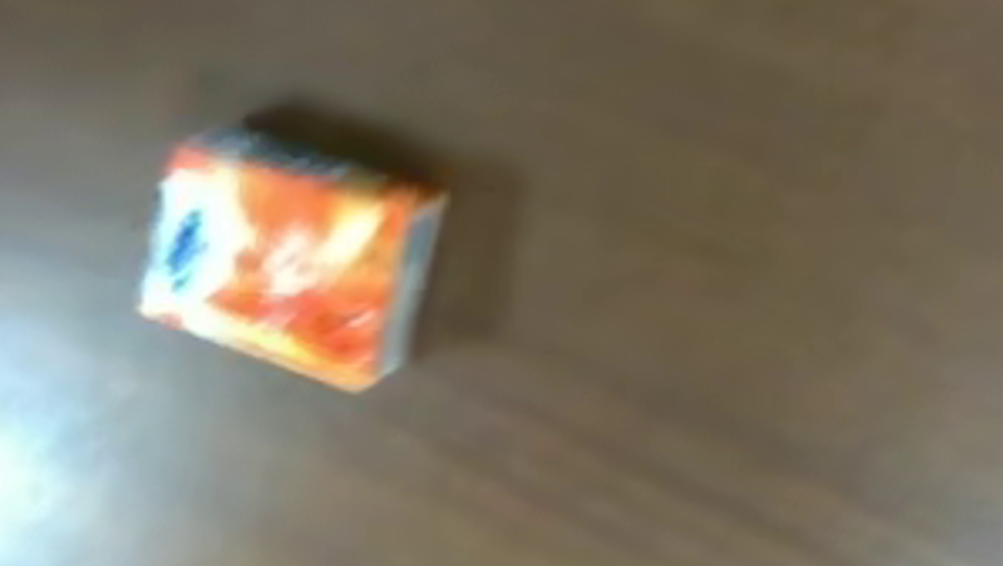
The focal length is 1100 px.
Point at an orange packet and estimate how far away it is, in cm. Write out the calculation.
Pixel: (287, 237)
Edge pixels: (255, 356), (320, 157)
Span in pixels = √((320 - 255)² + (356 - 157)²) = 209 px
True span ≈ 5.8 cm
Distance from the camera = focal length · true span / span in pixels = 1100 · 5.8 / 209 = 30.5 cm
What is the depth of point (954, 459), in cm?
28.7
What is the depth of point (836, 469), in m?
0.30
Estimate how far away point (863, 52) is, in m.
0.27
